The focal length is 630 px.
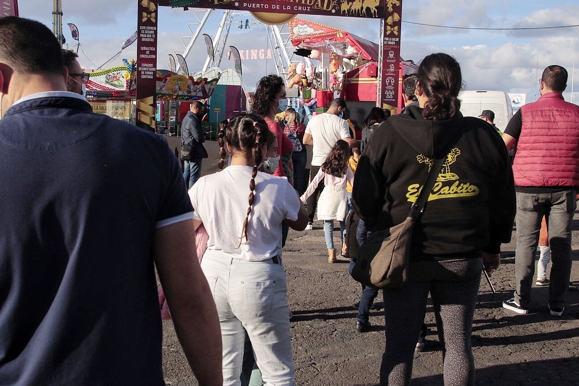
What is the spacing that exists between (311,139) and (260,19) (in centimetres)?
831

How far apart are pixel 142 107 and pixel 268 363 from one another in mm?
12043

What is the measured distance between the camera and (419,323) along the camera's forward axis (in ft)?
9.84

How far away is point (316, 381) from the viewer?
13.1 ft

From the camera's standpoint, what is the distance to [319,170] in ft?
22.5

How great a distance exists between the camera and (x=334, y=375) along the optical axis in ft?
13.4

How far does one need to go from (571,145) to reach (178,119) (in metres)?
20.7

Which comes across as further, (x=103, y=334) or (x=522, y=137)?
(x=522, y=137)

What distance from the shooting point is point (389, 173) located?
120 inches

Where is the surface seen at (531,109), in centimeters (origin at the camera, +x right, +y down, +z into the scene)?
(195, -67, 518)

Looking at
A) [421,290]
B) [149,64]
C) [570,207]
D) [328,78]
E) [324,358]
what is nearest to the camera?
[421,290]

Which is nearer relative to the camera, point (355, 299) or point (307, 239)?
point (355, 299)

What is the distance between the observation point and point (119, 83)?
134 feet

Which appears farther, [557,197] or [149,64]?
[149,64]

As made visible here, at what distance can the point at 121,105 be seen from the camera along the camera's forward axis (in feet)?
63.0

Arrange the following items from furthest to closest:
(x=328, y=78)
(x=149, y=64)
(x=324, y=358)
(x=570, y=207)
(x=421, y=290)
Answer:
(x=328, y=78)
(x=149, y=64)
(x=570, y=207)
(x=324, y=358)
(x=421, y=290)

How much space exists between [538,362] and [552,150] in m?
1.69

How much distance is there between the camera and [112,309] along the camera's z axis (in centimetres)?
149

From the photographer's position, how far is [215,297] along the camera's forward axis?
2.90 metres

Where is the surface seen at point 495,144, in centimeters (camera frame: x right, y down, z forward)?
(97, -23, 305)

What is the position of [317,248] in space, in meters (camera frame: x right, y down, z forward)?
(0.36, 0.70, 8.09)

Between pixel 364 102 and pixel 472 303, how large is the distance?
54.7 ft

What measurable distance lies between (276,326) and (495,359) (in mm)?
2229
